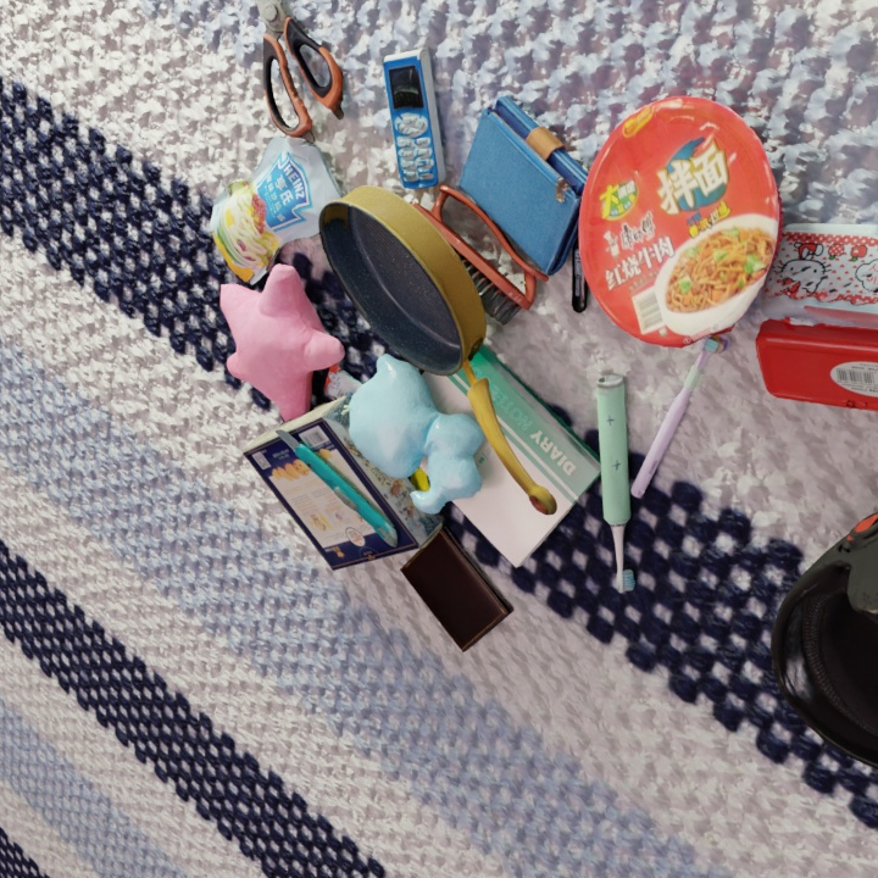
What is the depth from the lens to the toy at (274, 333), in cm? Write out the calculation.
Edge pixels: (225, 283), (306, 413)
Actual size across the view ≈ 16.9 cm
Size in the image = √((306 - 225)² + (413 - 283)²) = 153 px
Focal length ≈ 1120 px
Depth = focal length · actual size / size in the image = 1120 · 16.9 / 153 = 123.7 cm
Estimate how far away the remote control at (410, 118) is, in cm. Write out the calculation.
Edge pixels: (405, 52), (424, 188)
Actual size across the view ≈ 13.0 cm
Size in the image = √((424 - 405)² + (188 - 52)²) = 137 px
Depth = focal length · actual size / size in the image = 1120 · 13.0 / 137 = 106.3 cm
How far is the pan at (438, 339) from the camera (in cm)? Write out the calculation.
Edge pixels: (330, 202), (554, 513)
Actual size across the view ≈ 35.9 cm
Size in the image = √((554 - 330)² + (513 - 202)²) = 383 px
Depth = focal length · actual size / size in the image = 1120 · 35.9 / 383 = 105.0 cm
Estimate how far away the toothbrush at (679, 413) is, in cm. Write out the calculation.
Edge pixels: (720, 334), (631, 493)
Actual size across the view ≈ 16.5 cm
Size in the image = √((720 - 631)² + (493 - 334)²) = 182 px
Depth = focal length · actual size / size in the image = 1120 · 16.5 / 182 = 101.5 cm
